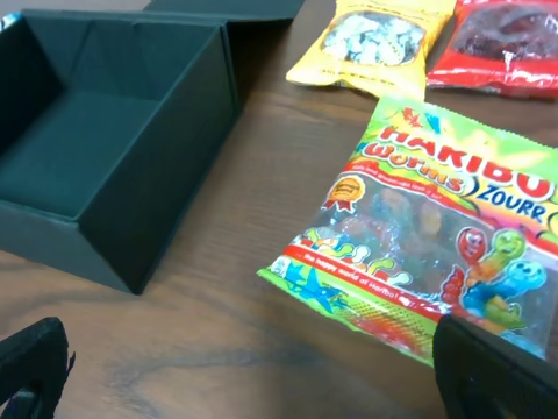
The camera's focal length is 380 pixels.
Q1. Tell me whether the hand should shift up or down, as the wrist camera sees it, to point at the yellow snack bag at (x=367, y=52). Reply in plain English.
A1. To line up on the yellow snack bag at (x=367, y=52), the camera view shows the gripper should go up.

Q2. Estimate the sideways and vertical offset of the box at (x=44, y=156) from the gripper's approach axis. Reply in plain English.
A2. In gripper coordinates, pointing the fingers straight at the box at (x=44, y=156) calls for a shift of 17.7 centimeters to the left and 2.5 centimeters down.

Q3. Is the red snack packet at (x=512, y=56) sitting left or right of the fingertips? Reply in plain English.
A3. The red snack packet at (x=512, y=56) lies to the gripper's right.

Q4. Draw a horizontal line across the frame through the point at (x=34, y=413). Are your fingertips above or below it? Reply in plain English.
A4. The fingertips appear above the point at (x=34, y=413) in the frame.

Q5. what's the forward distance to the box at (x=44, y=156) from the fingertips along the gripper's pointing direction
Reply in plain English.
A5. Ignoring sideways offset, the box at (x=44, y=156) is ahead of the fingertips along the gripper's pointing direction by 24.6 centimeters.

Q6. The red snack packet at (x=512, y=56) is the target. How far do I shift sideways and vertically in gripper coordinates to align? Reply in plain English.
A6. To line the gripper up with the red snack packet at (x=512, y=56) in its own frame, it should move 20.1 centimeters to the right and 5.8 centimeters up.

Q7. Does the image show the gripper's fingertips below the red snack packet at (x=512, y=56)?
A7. Yes.

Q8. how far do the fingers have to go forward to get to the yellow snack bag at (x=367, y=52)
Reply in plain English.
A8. In the gripper's forward direction, the gap from the tips to the yellow snack bag at (x=367, y=52) measures 26.5 centimeters.

